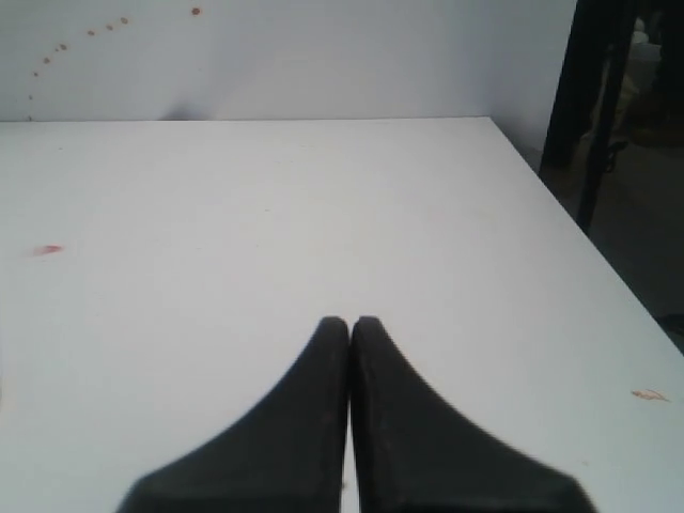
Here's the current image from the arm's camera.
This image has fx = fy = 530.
Between the spot at (669, 135) and the dark stand at (603, 126), the distance is one hundred ninety-nine centimetres.
From the camera's viewpoint, the farther of the spot at (336, 288) and the spot at (196, 117) is the spot at (196, 117).
Between the spot at (33, 462) and the dark stand at (603, 126), the one closer to the camera is the spot at (33, 462).
The spot at (214, 32) appears at a camera distance of sixty-five centimetres.
The actual distance between the spot at (336, 288) and the spot at (196, 117) is close to forty centimetres.
Of the spot at (353, 288) and the spot at (669, 135), nearest the camera position is the spot at (353, 288).
From the lens, the spot at (43, 35) is about sixty-four centimetres away.
